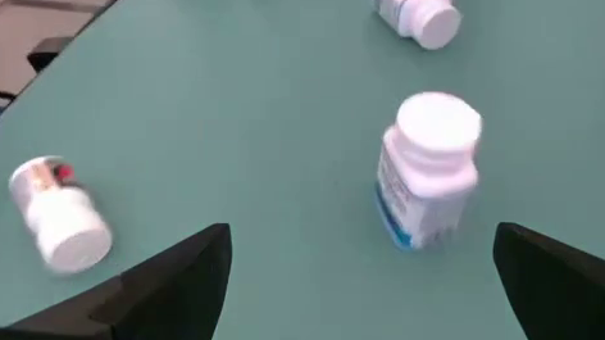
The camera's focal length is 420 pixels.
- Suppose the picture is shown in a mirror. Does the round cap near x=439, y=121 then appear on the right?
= no
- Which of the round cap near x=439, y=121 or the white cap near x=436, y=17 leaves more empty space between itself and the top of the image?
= the round cap
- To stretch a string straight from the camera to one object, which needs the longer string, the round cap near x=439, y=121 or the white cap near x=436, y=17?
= the white cap
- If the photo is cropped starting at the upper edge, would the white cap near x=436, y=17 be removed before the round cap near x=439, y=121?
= yes
